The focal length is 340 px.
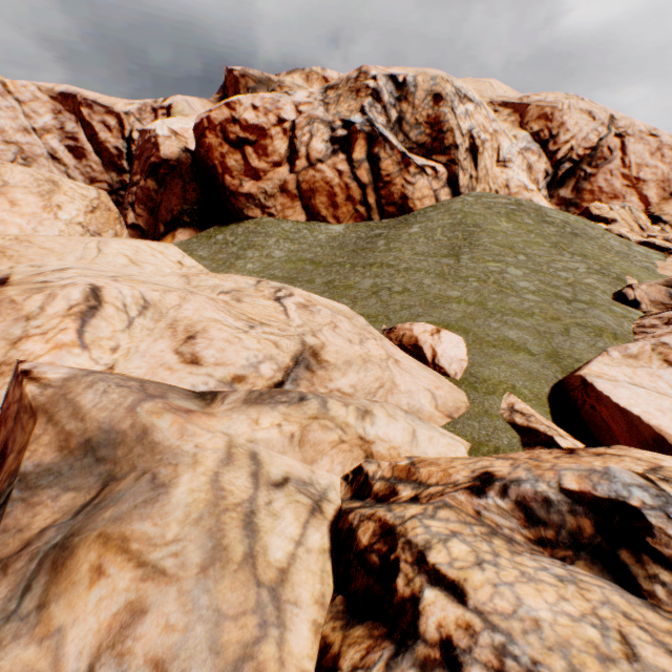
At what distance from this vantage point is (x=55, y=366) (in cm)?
614

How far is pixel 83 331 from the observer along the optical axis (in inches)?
327

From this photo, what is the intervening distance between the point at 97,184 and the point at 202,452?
55.6 metres

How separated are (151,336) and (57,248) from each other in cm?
1068

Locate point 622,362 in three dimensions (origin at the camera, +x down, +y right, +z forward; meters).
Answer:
(0.90, 9.57, 11.23)

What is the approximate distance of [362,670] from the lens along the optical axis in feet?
9.47

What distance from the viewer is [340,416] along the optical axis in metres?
6.84

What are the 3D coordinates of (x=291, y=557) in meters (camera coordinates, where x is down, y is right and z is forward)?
(2.83, -0.57, 4.30)

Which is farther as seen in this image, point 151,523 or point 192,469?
point 192,469

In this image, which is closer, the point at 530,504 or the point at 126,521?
the point at 126,521

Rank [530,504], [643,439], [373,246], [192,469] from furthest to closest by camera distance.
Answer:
[373,246] → [643,439] → [192,469] → [530,504]

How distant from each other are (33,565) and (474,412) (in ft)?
31.7

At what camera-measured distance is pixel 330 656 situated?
3.20 m

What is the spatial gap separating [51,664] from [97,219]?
26444mm

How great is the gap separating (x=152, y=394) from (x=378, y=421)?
4514 mm

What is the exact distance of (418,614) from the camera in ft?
10.0

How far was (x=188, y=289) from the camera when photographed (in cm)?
1253

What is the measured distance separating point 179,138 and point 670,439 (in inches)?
1801

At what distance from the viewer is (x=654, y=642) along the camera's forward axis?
2.69m

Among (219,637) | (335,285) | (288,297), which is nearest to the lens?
(219,637)

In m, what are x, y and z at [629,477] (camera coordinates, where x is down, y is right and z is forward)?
(1.76, 3.66, 4.19)

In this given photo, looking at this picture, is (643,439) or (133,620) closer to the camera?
(133,620)

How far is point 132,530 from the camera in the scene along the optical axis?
3.90m
